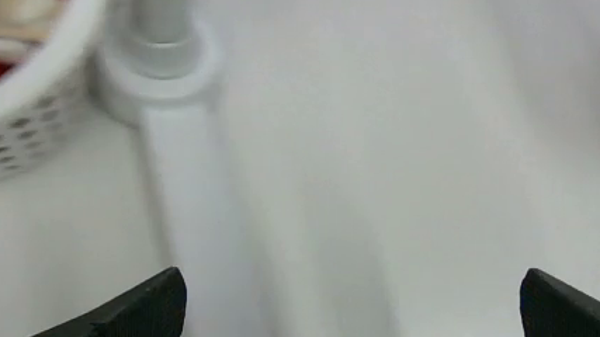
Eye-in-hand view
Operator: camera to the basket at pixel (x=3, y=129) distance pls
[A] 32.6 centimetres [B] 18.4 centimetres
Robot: B
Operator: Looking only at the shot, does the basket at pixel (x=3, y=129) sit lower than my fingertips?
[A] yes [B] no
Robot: B
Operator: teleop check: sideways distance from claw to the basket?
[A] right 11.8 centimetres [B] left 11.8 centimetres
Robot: B
